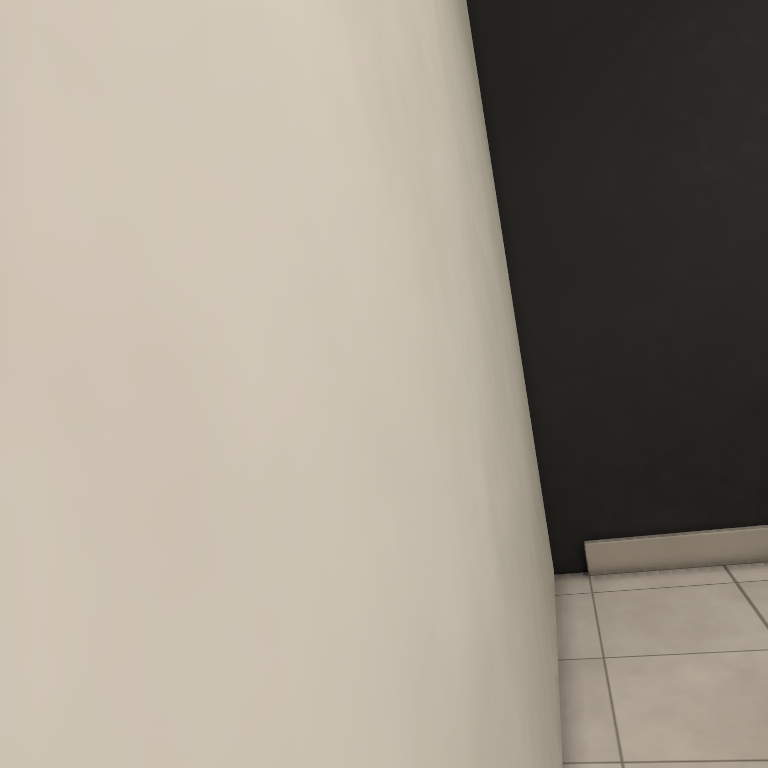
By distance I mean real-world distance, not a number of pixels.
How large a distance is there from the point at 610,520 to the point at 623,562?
0.329 ft

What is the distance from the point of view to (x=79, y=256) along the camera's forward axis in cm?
10.3

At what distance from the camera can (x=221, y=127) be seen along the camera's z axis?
0.159 meters

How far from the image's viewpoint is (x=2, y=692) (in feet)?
0.256

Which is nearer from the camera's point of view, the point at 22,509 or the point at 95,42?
the point at 22,509

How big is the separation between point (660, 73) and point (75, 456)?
1713 millimetres

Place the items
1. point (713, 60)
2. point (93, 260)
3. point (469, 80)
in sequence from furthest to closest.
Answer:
1. point (713, 60)
2. point (469, 80)
3. point (93, 260)

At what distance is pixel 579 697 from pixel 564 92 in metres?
1.259

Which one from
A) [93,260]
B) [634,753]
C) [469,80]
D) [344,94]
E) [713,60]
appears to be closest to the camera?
[93,260]

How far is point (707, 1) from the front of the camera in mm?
1484

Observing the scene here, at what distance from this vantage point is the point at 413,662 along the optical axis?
0.841 ft

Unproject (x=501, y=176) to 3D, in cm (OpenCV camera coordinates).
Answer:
(27.6, -48.7, 161.6)

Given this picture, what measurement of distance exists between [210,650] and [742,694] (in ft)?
3.949

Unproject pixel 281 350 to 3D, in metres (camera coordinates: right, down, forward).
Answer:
(-0.026, -0.008, 0.175)

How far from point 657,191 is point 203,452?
1.618 m

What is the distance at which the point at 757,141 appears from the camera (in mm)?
1490

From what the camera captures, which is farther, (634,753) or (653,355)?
(653,355)

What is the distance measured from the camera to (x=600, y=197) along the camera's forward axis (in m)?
1.572

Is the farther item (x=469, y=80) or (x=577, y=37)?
(x=577, y=37)

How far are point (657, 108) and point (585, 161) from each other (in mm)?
185

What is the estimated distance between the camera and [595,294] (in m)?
1.596

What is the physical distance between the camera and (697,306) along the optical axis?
5.084ft

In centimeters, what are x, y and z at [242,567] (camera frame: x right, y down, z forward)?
(-2.8, 3.7, 13.8)
